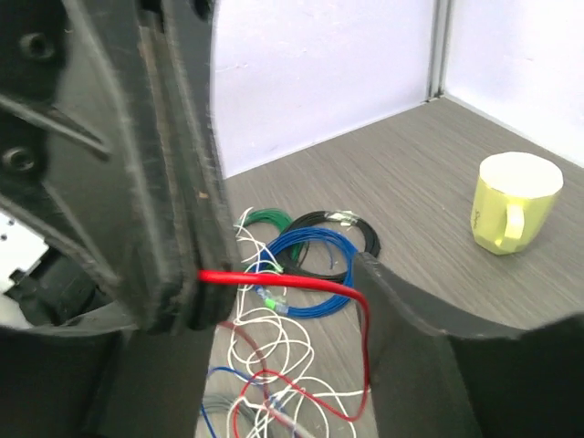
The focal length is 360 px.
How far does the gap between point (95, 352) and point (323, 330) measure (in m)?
0.043

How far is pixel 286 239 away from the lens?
0.517 metres

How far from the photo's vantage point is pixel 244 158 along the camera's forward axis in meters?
0.759

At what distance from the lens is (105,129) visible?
74mm

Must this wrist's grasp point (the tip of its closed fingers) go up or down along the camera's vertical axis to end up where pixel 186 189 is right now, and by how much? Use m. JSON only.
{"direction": "up", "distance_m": 0.023}

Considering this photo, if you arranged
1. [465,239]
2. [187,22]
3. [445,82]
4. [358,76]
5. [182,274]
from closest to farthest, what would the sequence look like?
[182,274] < [187,22] < [465,239] < [358,76] < [445,82]

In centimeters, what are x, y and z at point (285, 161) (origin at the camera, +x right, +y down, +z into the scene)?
(-1.6, -11.2, 69.7)

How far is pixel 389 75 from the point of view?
2.515 ft

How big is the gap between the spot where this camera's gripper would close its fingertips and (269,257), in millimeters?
347

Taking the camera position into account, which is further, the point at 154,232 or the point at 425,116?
the point at 425,116

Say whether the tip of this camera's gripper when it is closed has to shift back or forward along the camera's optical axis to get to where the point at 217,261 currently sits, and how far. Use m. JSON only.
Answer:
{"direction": "back", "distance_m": 0.084}

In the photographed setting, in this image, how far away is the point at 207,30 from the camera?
0.097m

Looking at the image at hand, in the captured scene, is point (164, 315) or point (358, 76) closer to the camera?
point (164, 315)

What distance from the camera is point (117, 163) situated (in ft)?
0.231

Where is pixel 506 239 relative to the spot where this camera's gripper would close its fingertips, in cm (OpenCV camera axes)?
(23.0, 0.4, 22.8)

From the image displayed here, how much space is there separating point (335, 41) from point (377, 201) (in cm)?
33.3

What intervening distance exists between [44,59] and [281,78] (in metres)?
0.636

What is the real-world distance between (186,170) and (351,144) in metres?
0.656

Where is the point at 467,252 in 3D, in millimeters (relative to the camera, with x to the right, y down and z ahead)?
(230, 45, 470)

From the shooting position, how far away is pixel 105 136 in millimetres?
74

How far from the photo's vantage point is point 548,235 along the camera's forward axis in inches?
18.36

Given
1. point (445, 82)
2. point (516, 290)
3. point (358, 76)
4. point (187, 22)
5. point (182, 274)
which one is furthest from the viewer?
point (445, 82)

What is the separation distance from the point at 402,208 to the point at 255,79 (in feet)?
1.188

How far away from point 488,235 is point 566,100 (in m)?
0.317

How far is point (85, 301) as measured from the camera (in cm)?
41.2

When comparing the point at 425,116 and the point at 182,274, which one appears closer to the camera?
the point at 182,274

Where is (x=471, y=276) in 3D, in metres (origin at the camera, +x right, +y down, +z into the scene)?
(0.222, 0.073, 0.443)
